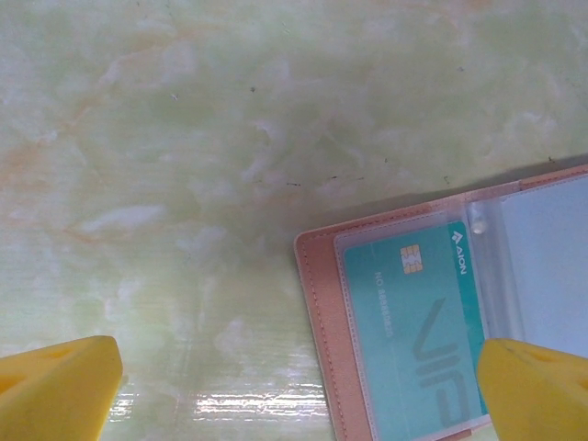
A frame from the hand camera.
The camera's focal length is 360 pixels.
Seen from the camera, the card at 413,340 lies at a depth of 15.1 cm.
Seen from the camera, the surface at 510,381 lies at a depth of 8.0 cm.
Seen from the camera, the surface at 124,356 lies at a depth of 13.8 cm.
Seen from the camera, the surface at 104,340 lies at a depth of 8.6 cm.
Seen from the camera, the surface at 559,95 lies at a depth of 16.4 cm.
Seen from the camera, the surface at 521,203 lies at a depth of 15.7 cm.
